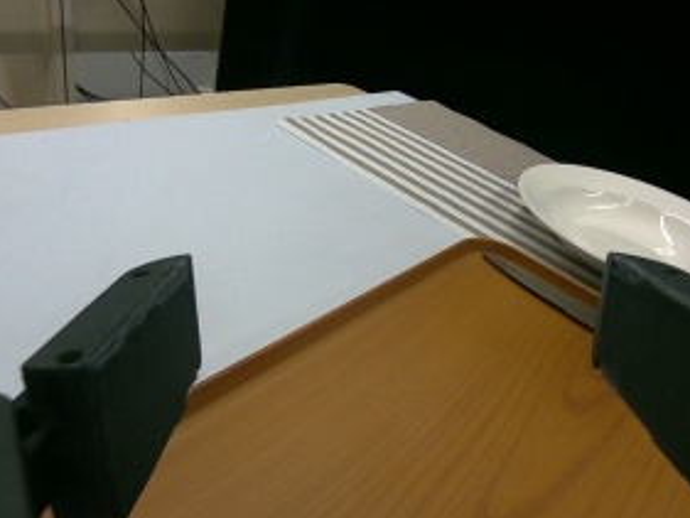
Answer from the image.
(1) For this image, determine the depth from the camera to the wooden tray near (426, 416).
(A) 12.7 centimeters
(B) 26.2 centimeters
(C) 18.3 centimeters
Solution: B
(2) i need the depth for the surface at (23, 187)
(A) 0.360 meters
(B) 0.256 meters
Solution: A
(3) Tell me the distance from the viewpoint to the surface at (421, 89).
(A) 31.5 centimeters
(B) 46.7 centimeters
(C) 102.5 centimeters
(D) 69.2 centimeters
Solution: C
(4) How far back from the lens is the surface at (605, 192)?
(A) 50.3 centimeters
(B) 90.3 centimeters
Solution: A
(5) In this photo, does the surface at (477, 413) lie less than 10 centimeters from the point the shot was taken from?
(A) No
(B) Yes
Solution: A
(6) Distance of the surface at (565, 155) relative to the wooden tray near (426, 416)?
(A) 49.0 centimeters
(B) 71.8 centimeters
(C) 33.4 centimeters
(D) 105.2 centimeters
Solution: B
